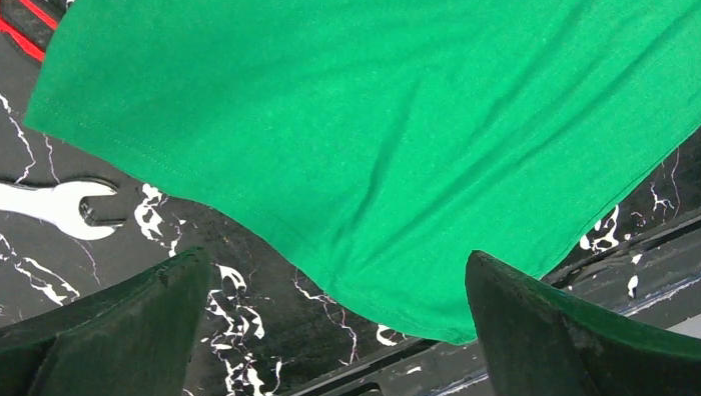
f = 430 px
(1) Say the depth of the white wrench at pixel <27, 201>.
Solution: 27.2 cm
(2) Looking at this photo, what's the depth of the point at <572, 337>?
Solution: 8.1 cm
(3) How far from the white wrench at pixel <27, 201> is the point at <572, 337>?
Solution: 31.6 cm
